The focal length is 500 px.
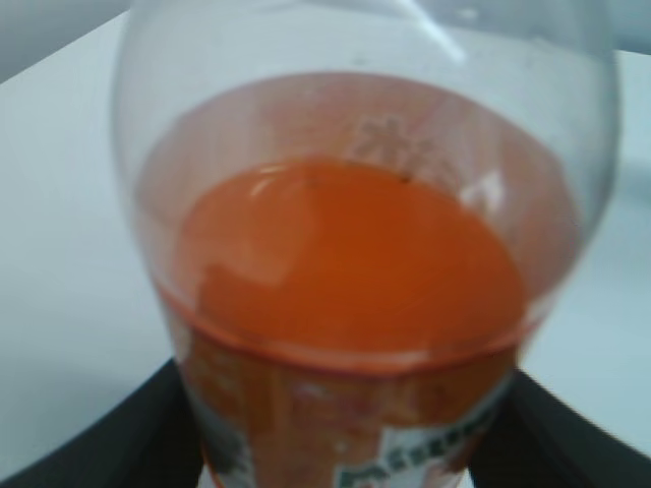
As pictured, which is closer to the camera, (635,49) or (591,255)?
(591,255)

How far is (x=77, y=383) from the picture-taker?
8.47 inches

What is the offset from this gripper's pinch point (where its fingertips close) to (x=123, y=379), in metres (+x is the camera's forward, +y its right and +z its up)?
(0.097, -0.090, -0.030)

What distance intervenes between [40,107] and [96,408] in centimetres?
27.0

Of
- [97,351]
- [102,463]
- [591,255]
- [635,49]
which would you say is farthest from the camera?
[635,49]

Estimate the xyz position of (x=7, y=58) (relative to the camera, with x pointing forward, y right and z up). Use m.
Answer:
(0.478, -0.301, 0.160)

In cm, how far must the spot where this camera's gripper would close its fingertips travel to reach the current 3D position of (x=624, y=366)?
17.9

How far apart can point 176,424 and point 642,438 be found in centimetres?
20.4

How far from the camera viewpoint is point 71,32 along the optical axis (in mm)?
527

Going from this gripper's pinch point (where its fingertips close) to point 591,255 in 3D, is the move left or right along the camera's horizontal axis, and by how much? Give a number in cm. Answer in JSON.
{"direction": "right", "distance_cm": 15.0}

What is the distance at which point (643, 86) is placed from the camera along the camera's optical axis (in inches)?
17.75

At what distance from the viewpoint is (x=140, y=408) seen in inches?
3.41

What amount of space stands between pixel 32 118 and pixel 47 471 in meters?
0.366

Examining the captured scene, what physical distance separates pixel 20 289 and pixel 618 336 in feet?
0.970

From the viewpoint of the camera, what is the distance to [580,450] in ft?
0.243

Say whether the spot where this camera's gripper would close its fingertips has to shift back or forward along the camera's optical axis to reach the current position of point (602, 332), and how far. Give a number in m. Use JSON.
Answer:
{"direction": "forward", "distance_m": 0.127}

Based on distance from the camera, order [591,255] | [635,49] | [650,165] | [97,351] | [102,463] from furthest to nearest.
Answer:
1. [635,49]
2. [650,165]
3. [591,255]
4. [97,351]
5. [102,463]

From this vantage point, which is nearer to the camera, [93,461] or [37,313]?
[93,461]

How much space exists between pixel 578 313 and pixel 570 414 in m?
0.193

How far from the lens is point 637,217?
0.316 m

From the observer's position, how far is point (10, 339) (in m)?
0.230

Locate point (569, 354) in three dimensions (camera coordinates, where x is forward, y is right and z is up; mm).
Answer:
(238, 115, -60)

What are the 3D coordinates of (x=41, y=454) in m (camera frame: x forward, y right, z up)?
(0.194, -0.109, -0.087)

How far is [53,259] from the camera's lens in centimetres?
26.7

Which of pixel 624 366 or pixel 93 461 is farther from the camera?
pixel 624 366

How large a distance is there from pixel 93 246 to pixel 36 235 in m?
0.034

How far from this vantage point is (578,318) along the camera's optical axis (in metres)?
0.254
